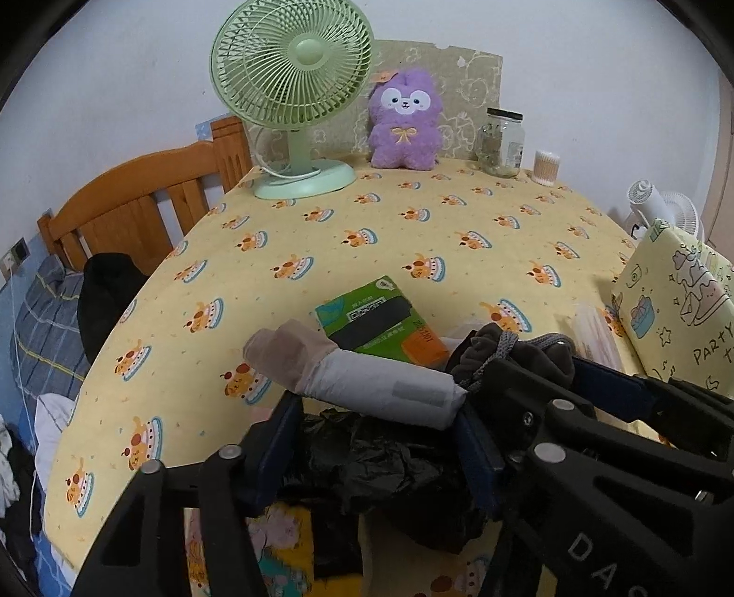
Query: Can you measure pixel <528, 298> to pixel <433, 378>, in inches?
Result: 6.3 inches
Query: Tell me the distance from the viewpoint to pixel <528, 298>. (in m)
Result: 0.211 meters
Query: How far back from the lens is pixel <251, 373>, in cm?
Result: 16.6 centimeters
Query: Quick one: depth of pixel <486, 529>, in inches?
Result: 3.5 inches
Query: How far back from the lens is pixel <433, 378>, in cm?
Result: 9.9 centimeters
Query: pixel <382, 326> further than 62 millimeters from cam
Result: Yes
